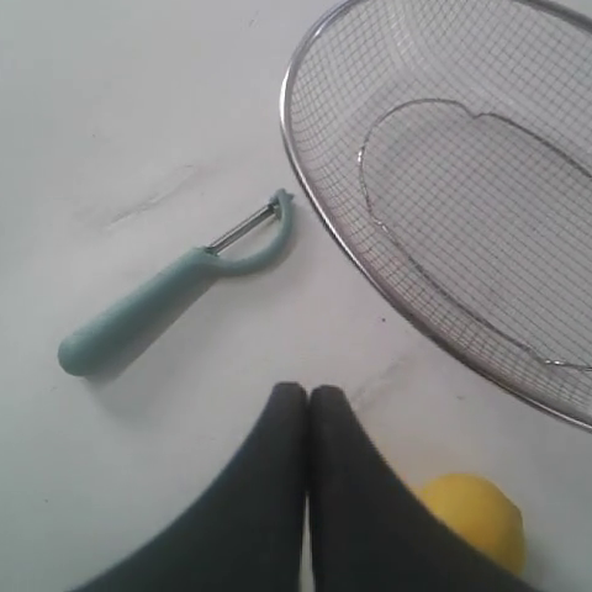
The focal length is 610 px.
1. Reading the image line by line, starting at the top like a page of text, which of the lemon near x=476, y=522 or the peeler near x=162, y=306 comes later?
the lemon
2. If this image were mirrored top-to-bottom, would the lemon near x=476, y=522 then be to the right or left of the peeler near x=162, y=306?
right
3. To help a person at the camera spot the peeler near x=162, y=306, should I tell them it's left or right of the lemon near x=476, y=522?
left
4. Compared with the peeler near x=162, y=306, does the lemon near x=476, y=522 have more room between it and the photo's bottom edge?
no
